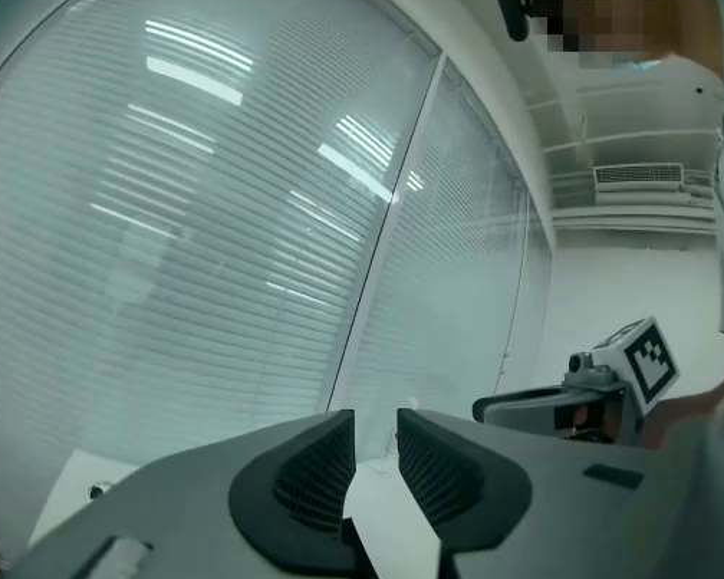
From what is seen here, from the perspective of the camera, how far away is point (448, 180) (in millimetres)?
725

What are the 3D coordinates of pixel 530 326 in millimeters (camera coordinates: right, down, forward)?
(1316, 273, 1409)

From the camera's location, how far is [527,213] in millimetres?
1278

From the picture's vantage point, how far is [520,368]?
1.331m

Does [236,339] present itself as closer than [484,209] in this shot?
Yes

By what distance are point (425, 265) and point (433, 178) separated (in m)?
0.300

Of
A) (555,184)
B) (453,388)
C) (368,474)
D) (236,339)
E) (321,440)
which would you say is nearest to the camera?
(321,440)

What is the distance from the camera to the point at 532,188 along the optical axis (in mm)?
1321

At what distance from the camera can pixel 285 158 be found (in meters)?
0.398

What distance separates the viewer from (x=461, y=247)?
0.774 meters

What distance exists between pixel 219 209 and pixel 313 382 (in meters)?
0.407

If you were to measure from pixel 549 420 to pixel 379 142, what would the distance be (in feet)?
2.144

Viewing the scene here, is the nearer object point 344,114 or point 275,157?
point 275,157

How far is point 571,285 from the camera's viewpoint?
1687mm

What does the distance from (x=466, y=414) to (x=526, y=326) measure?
0.898 metres

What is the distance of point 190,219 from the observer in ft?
1.019

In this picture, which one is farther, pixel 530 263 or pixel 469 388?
pixel 530 263

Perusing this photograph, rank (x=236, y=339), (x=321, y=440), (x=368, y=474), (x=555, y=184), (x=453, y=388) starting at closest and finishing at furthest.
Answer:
1. (x=321, y=440)
2. (x=236, y=339)
3. (x=368, y=474)
4. (x=453, y=388)
5. (x=555, y=184)

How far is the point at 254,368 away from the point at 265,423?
0.131 metres

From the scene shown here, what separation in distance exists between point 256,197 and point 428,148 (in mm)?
595

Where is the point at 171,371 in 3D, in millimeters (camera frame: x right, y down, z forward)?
(-338, 137, 297)

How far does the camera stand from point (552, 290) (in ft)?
5.871

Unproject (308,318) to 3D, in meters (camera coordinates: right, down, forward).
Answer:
(-0.116, 0.061, 0.457)
